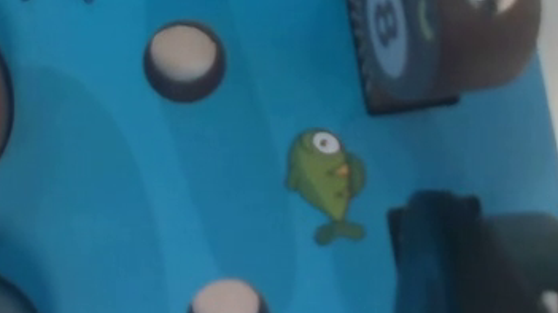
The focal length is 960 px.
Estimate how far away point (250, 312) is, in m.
0.139
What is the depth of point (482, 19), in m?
0.112
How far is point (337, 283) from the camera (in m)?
0.140
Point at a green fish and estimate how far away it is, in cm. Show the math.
Position in the image: (323, 172)
Opposite edges: (325, 131), (325, 243)
Size in pixels = 243 - 131 = 112 px
True size ≈ 1.7 cm
Depth = focal length × true size / size in pixels = 960 × 1.7 / 112 = 14.6 cm
